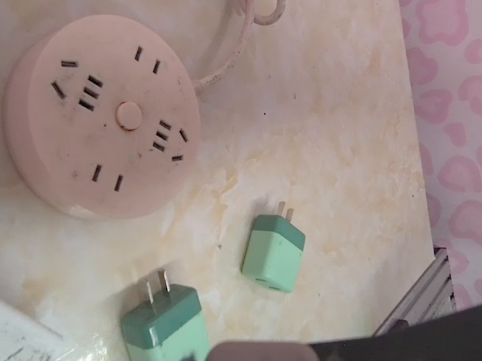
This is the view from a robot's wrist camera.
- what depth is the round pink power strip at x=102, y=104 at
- Along the camera's viewing axis, the round pink power strip at x=102, y=104 is 206 millimetres out.
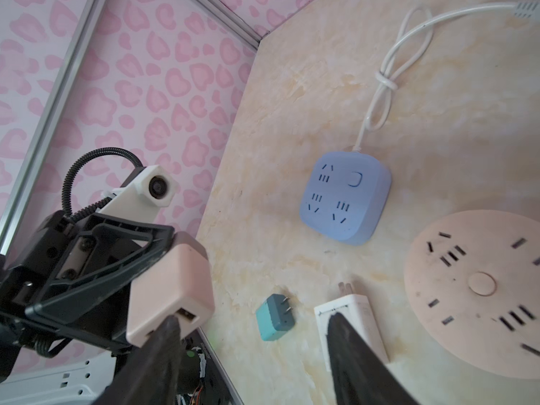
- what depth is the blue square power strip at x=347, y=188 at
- Along the camera's viewing axis, the blue square power strip at x=347, y=188 is 279 millimetres out.
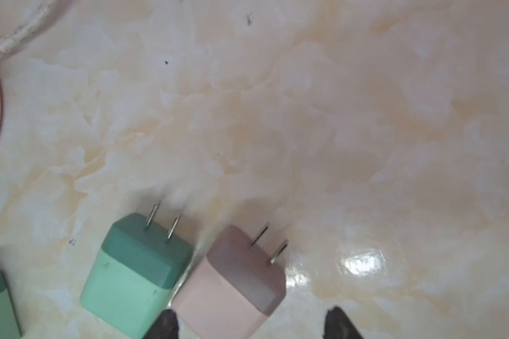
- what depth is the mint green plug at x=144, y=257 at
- Along the camera's viewing axis, the mint green plug at x=144, y=257 is 148 millimetres out.
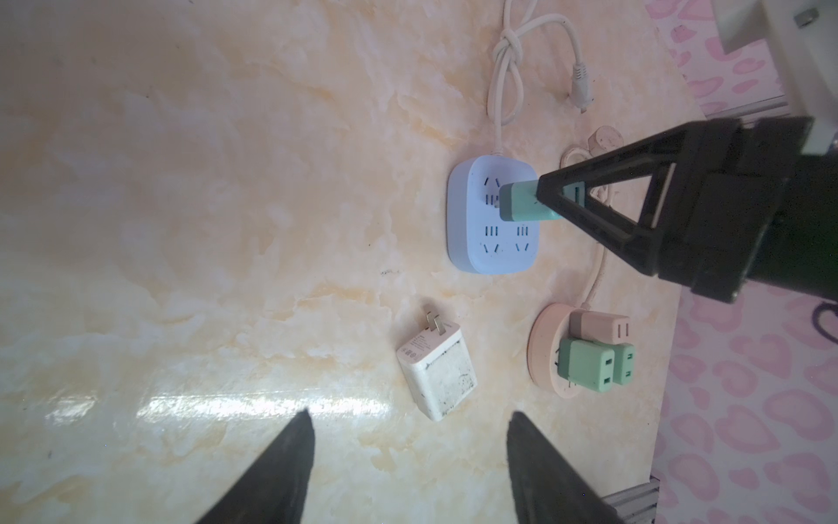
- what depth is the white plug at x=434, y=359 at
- Along the camera's viewing axis, the white plug at x=434, y=359 is 231 millimetres out.
